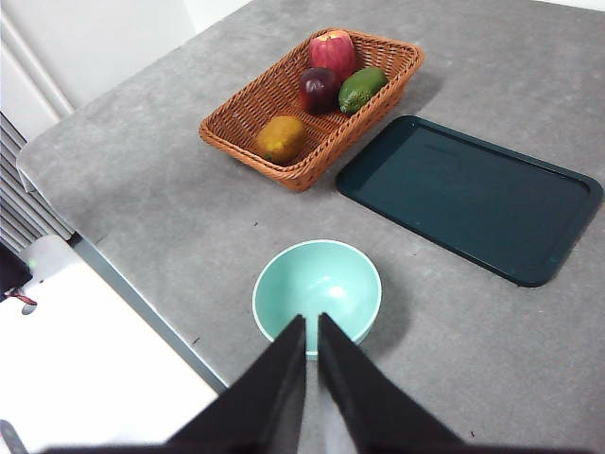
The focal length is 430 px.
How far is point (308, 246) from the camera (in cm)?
42.9
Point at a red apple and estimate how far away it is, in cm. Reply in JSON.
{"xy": [331, 49], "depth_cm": 61.1}
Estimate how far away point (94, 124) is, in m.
0.735
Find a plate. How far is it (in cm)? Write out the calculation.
Location: (468, 194)
Opposite edges: (373, 139), (575, 242)
Span in pixels = √((575 - 373)² + (242 - 139)²) = 227 px
Real span ≈ 26.8 cm
Distance from the camera = focal length × real span / span in pixels = 430 × 26.8 / 227 = 50.8 cm
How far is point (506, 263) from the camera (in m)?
0.428
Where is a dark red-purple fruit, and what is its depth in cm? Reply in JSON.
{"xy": [320, 87], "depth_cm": 58.1}
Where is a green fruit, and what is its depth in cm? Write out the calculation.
Location: (359, 87)
Opposite edges: (339, 108), (379, 68)
Span in pixels = √((379 - 339)² + (108 - 68)²) = 57 px
Real span ≈ 7.8 cm
Distance from the camera = focal length × real span / span in pixels = 430 × 7.8 / 57 = 58.8 cm
